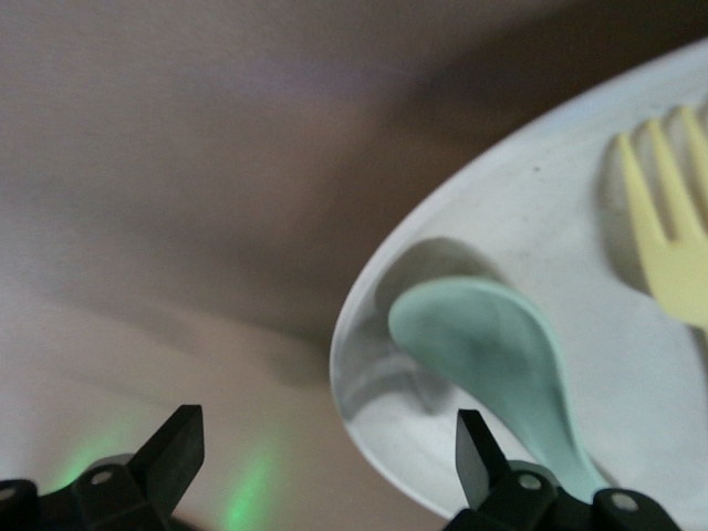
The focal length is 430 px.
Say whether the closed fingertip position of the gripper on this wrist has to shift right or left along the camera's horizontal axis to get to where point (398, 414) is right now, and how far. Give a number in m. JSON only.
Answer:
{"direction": "right", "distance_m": 0.025}

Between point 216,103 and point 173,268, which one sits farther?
point 173,268

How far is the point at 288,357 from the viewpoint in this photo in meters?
0.169

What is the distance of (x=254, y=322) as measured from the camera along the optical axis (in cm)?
15.9

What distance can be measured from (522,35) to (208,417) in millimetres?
209

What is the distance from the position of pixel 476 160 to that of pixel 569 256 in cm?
3.8

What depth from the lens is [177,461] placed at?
0.128 metres

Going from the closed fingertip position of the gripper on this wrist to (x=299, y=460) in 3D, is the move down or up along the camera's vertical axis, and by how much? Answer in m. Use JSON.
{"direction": "down", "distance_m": 0.039}

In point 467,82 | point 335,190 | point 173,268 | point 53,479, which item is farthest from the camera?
point 53,479

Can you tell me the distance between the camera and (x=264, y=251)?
136 mm

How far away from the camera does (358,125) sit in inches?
4.07

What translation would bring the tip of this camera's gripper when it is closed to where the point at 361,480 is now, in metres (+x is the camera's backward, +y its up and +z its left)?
(-0.062, -0.049, -0.012)

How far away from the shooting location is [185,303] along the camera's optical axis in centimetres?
16.1

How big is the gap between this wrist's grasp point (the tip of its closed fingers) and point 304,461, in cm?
7.5

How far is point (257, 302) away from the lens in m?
0.152

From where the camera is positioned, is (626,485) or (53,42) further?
(626,485)

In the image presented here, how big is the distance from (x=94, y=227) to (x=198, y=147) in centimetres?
5.7

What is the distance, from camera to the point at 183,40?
0.099m

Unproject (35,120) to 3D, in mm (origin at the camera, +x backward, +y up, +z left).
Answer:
(-121, 43, 92)

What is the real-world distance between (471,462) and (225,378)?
0.111 meters

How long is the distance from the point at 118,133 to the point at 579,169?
0.393 ft

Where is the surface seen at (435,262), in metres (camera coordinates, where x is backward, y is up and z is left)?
(-0.119, 0.002, -0.022)

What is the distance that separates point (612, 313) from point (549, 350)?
22 mm

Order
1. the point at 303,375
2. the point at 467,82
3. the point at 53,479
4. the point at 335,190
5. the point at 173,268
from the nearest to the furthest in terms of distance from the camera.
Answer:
the point at 467,82 < the point at 335,190 < the point at 173,268 < the point at 303,375 < the point at 53,479

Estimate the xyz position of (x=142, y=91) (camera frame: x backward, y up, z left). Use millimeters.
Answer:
(-109, 46, 55)

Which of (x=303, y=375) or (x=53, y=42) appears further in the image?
(x=303, y=375)

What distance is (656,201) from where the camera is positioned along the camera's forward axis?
0.094m
